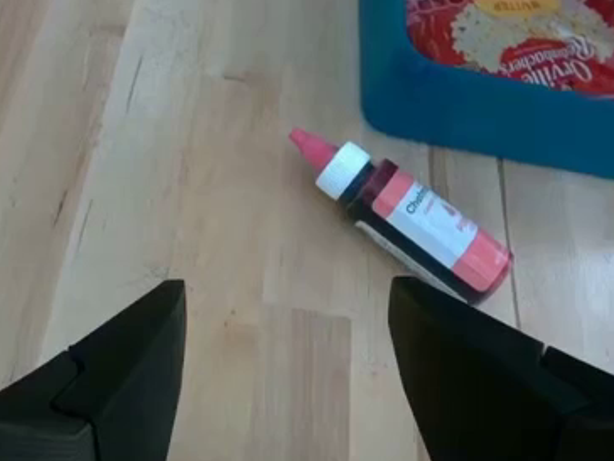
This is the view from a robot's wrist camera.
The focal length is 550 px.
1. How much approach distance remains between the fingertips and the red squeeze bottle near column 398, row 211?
5.5 in along the approach axis.
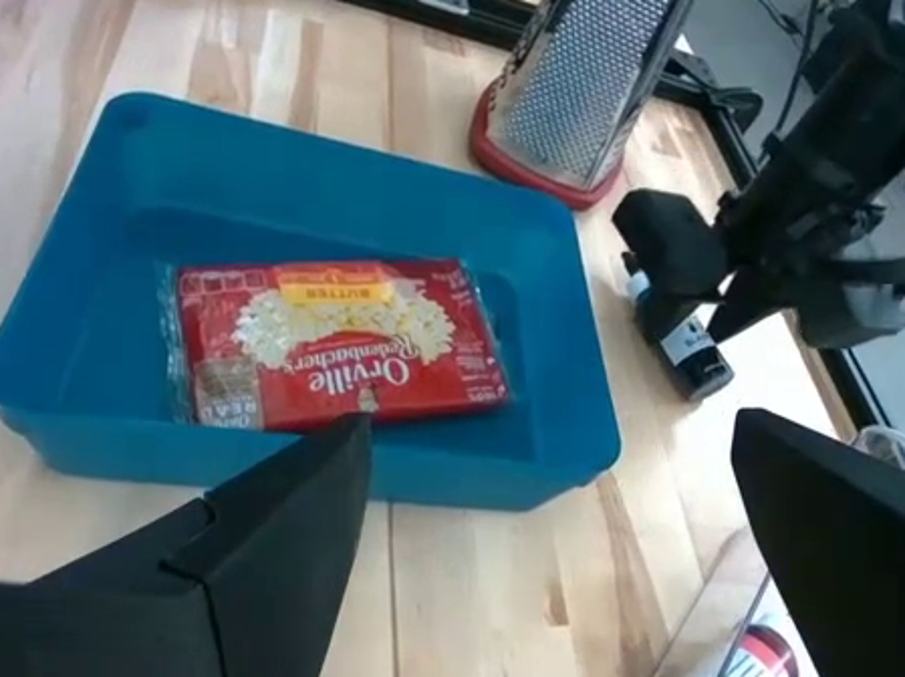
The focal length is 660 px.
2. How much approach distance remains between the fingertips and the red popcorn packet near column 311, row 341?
8.5 in along the approach axis.
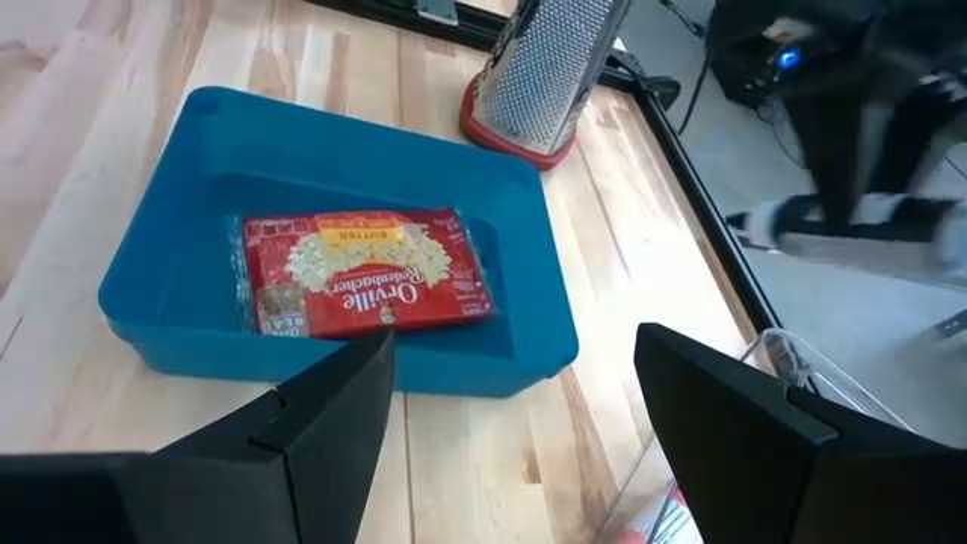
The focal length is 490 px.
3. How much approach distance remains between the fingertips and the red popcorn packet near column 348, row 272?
8.5 in along the approach axis.
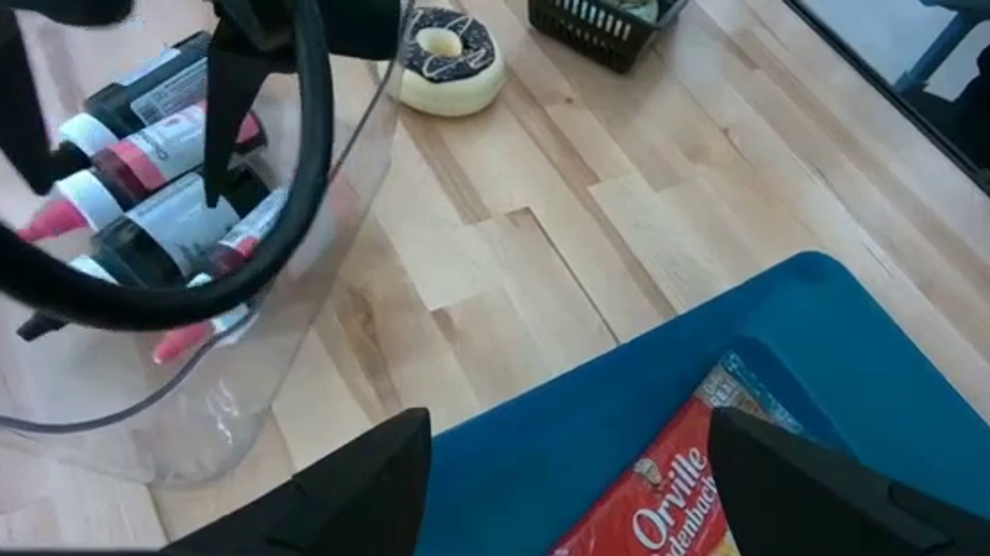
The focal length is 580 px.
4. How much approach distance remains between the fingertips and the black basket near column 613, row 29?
14.1 in along the approach axis.
